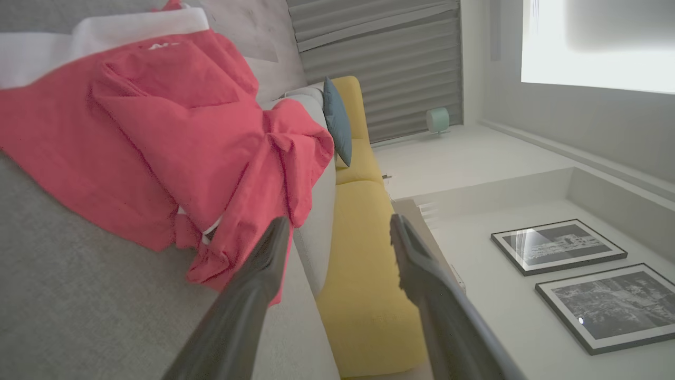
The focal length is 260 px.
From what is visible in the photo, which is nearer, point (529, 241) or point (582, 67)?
point (529, 241)

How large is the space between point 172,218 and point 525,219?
237.2 cm

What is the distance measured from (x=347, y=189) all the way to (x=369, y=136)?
7.780 feet

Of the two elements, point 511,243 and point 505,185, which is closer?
point 511,243

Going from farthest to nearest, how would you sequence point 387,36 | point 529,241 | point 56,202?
point 387,36
point 529,241
point 56,202

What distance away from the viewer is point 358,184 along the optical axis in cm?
173.6

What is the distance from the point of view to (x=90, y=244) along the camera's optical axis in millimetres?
142

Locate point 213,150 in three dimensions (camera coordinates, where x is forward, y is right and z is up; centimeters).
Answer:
(16.8, -8.2, 3.4)

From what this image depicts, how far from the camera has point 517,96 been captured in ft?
9.370

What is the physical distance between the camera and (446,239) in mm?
1948

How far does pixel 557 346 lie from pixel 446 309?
1.542 metres

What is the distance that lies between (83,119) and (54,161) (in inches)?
1.07

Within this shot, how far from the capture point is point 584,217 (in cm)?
182.9

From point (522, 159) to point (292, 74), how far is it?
7.722 ft

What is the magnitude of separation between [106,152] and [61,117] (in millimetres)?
26

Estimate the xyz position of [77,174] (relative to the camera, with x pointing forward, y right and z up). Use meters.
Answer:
(0.134, -0.141, 0.014)

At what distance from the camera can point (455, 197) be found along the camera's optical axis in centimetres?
208.3

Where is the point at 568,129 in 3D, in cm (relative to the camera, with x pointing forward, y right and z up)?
(221.8, 205.9, 64.3)

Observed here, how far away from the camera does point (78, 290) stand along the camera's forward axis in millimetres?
133

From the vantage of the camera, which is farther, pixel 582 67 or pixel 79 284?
pixel 582 67

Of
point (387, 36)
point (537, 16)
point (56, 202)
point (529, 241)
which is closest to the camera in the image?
point (56, 202)

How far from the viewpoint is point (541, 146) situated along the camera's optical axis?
244.4cm

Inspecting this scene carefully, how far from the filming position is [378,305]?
82.2 cm
